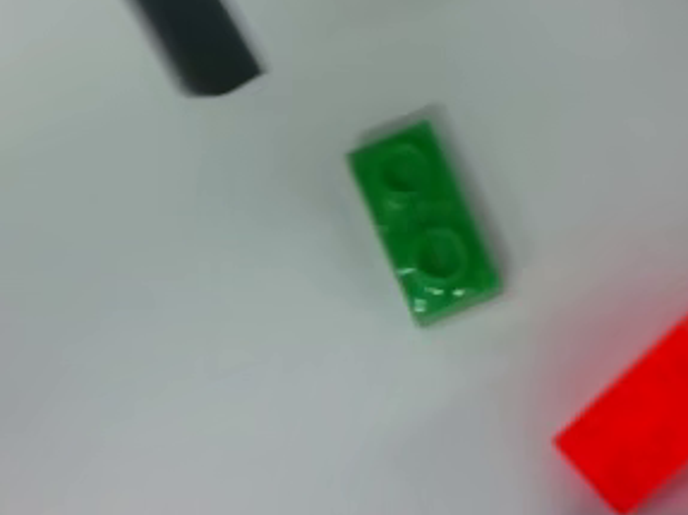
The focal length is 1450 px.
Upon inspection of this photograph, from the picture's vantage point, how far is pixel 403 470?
0.246 metres

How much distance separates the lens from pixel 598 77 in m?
0.255

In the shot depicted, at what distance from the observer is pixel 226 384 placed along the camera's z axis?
253 millimetres

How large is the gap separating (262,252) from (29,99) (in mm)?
55

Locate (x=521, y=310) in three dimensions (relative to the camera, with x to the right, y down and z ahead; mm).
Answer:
(30, 9, 249)

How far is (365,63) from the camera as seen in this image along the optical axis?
261 millimetres

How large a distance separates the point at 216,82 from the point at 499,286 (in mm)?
80

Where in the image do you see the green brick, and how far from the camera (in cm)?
(427,221), 24.5 cm

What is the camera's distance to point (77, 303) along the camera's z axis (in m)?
0.260

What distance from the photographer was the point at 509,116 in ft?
0.838

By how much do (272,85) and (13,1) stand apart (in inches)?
2.15

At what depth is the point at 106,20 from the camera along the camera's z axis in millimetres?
270

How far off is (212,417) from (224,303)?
0.79 inches

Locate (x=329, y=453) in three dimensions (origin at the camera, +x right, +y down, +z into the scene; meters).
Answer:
(-0.003, 0.033, 0.248)

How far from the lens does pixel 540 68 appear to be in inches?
10.09
